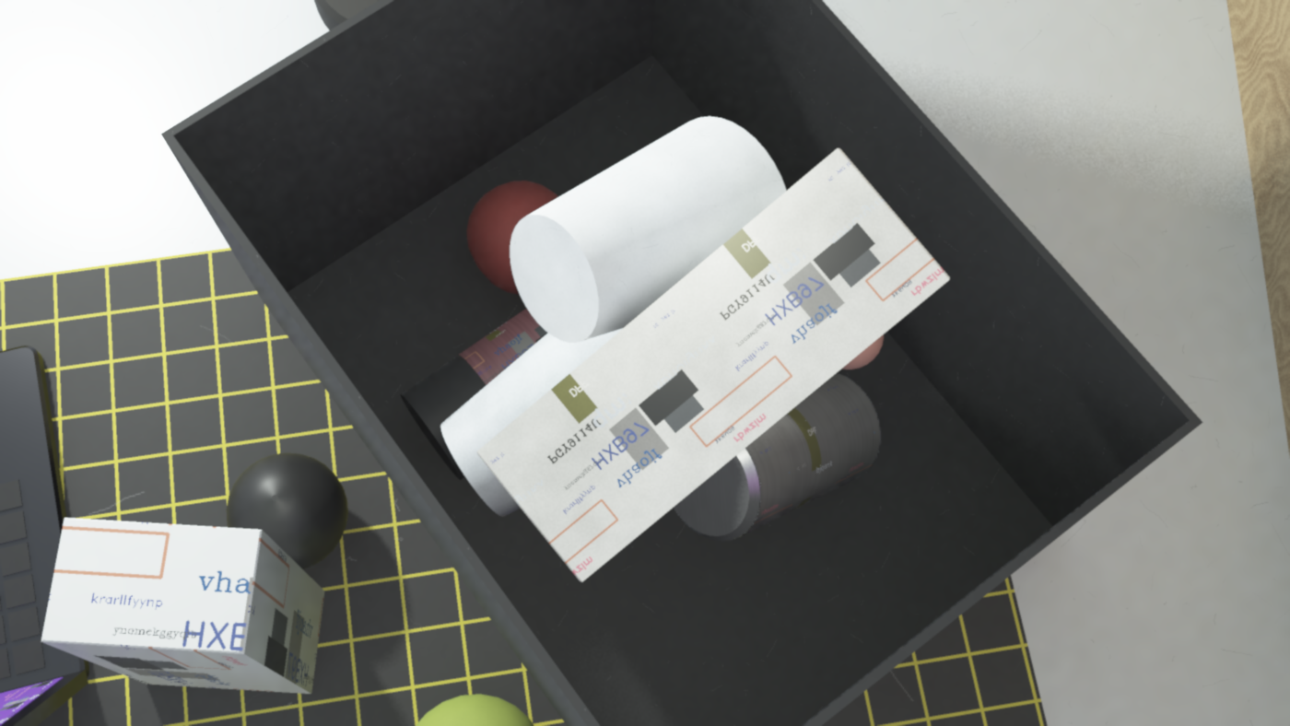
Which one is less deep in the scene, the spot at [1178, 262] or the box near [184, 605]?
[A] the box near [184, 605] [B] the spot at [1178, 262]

[A]

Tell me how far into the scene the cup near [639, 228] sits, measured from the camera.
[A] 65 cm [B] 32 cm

[A]

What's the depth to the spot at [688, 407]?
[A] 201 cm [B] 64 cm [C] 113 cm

[B]

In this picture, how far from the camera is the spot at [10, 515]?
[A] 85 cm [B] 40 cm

[A]

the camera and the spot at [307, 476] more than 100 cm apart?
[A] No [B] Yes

[A]

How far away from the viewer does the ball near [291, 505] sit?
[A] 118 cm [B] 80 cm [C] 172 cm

[B]

